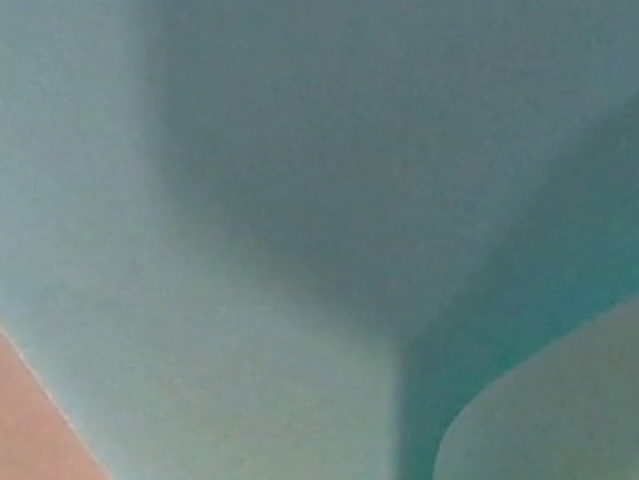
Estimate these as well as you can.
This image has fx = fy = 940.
I need to know if pixel (590,417) is closer than 7 centimeters to the camera. Write 1 for yes and 0 for no.
0
Compute the depth of pixel (621,310) in camera coordinates.
10.6 centimeters from the camera.
please estimate depth for pixel (236,450)
The camera is 10.4 centimeters from pixel (236,450).
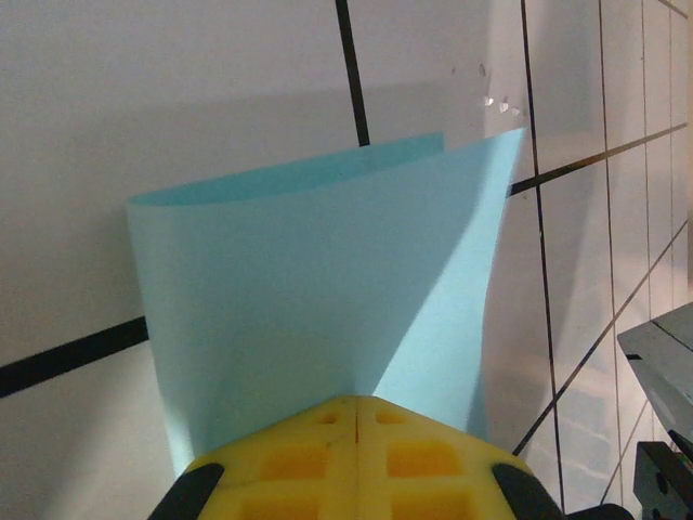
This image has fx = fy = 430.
I need to know if pixel (474,55) is closer than 20 centimeters to the camera. Write 1 for yes and 0 for no.
1
Compute the depth of pixel (619,416) in camera coordinates.
27.9 centimeters from the camera.
please estimate depth for pixel (376,416)
The camera is 8.1 centimeters from pixel (376,416).
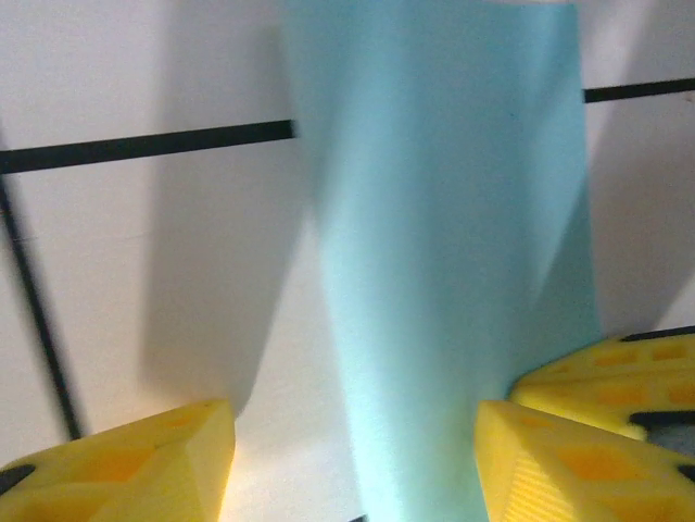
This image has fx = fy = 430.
I need to know if pixel (224,40) is closer than 6 centimeters to the camera. Write 1 for yes and 0 for no.
0
Compute the depth of pixel (16,364) in camera coordinates.
8.0 centimeters from the camera.
please estimate depth for pixel (607,66)
The camera is 12.3 centimeters from pixel (607,66).
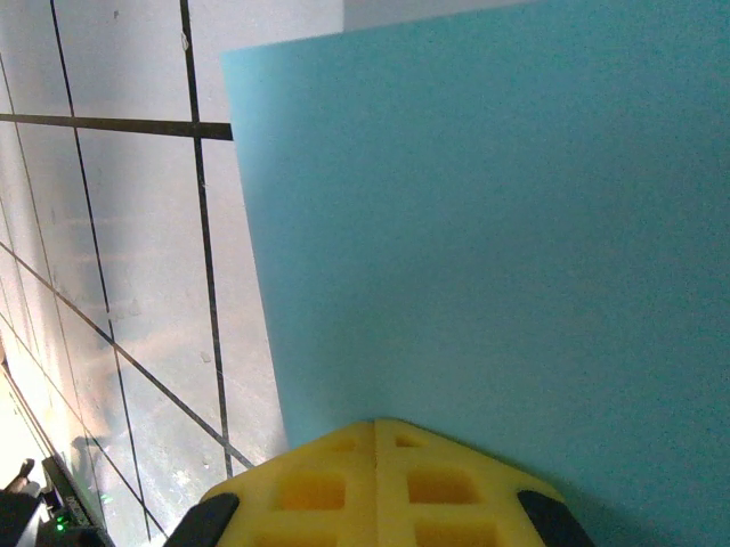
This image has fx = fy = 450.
I need to know if pixel (421,282) is closer than 10 centimeters to the camera. Write 1 for yes and 0 for no.
1
Compute the depth of pixel (548,127) in camera coordinates.
5.5 centimeters from the camera.
please estimate depth for pixel (434,197)
The camera is 6.8 centimeters from pixel (434,197).
